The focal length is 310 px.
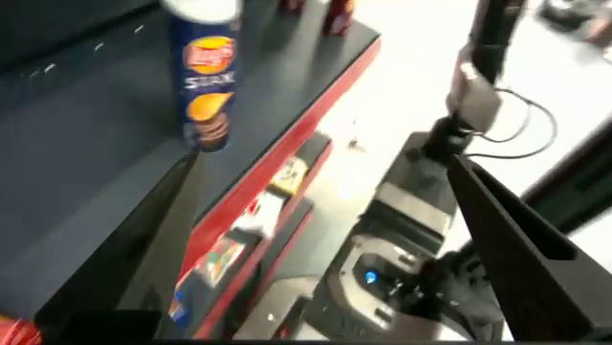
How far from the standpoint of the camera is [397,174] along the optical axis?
0.58 metres

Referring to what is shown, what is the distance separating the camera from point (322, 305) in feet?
1.51

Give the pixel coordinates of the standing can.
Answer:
(205, 86)

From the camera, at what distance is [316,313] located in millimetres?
453

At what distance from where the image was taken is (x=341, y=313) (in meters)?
0.46
